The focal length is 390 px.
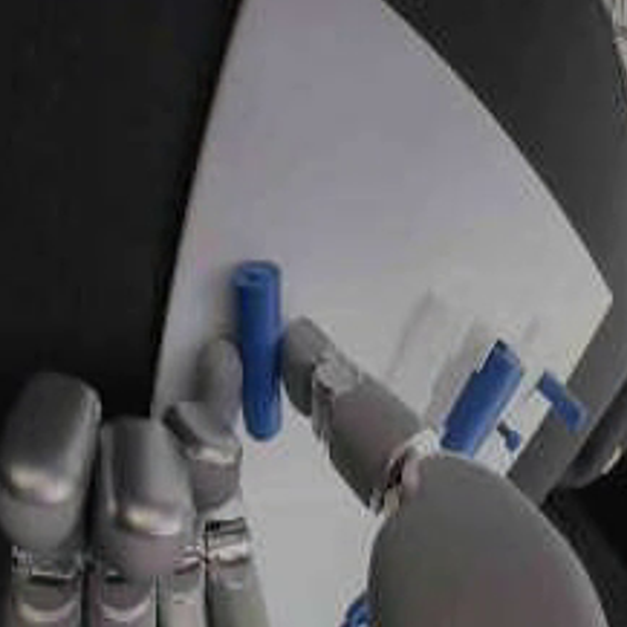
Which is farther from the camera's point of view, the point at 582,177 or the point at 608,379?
the point at 608,379

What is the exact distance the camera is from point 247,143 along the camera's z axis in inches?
4.58

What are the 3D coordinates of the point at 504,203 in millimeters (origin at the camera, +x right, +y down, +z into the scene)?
(96, -49, 190)

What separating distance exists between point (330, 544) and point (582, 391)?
39.8cm

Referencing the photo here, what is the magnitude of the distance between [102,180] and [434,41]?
11.8cm

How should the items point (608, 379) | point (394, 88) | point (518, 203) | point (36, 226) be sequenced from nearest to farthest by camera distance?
point (36, 226), point (394, 88), point (518, 203), point (608, 379)

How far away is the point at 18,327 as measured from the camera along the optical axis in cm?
10.1

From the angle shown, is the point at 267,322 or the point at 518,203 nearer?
the point at 267,322

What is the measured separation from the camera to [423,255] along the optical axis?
17.5 cm

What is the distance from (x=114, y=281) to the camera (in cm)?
11.4

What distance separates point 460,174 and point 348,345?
3.10 inches

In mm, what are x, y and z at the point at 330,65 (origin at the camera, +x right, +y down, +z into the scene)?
(6, -64, 119)

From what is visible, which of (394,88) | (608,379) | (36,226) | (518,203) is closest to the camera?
(36,226)

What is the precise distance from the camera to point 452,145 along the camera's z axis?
0.158 metres

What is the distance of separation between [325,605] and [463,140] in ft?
0.971

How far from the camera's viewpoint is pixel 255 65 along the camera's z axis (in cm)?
10.8

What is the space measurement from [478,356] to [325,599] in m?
0.201

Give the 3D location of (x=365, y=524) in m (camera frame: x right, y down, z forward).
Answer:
(0.039, 0.118, 0.258)

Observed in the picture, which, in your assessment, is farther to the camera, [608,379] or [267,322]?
[608,379]

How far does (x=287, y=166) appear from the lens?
0.126m

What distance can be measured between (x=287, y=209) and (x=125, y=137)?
0.178 feet

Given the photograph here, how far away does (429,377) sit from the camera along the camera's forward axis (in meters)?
0.216

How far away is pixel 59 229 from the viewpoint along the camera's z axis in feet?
0.327
